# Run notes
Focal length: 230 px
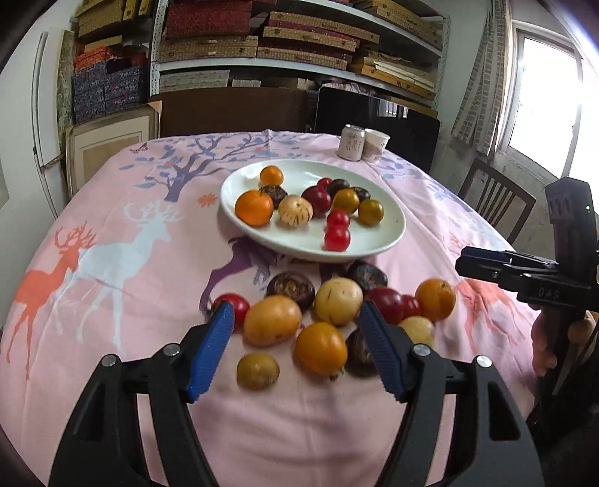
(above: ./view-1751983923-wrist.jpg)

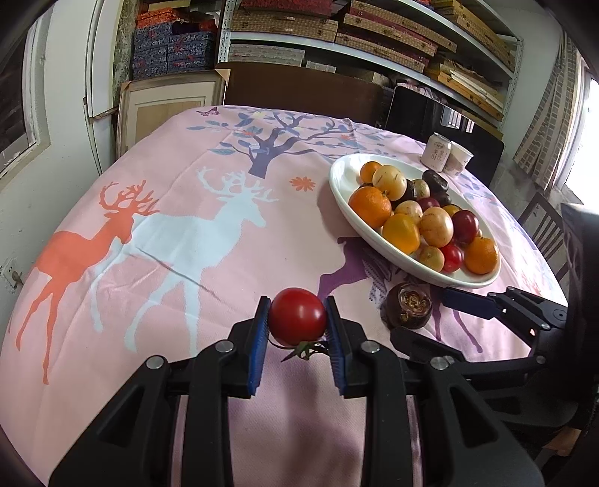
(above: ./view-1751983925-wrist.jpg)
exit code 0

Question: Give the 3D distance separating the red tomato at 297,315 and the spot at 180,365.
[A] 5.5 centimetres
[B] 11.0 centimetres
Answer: [A]

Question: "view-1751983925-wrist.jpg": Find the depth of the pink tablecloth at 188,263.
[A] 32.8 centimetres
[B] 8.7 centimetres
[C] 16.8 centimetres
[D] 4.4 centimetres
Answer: [C]

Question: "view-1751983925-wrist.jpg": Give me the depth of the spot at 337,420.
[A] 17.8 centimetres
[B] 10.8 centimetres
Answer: [B]

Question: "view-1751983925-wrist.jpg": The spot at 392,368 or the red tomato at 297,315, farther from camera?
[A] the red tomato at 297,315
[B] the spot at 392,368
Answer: [A]

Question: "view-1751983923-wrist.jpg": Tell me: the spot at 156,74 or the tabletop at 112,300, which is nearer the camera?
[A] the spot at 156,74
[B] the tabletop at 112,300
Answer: [B]

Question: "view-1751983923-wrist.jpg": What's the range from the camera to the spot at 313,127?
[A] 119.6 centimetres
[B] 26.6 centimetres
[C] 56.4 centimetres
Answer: [A]

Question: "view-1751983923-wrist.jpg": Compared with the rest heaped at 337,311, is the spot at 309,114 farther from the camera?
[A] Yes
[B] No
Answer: [A]

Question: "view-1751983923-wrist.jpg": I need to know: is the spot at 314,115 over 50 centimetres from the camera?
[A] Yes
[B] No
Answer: [A]

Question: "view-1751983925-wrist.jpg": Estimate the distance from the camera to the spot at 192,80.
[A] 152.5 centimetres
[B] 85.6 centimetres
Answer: [B]

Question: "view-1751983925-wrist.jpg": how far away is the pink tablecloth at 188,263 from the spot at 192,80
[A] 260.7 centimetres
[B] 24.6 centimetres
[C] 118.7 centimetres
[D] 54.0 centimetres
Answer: [C]

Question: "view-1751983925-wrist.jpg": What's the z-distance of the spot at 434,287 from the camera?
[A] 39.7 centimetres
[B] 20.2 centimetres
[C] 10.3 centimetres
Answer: [B]

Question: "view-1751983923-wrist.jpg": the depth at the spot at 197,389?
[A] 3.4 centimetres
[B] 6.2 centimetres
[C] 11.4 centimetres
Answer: [B]

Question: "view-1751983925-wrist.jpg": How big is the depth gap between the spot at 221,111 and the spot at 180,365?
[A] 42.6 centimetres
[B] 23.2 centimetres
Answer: [A]

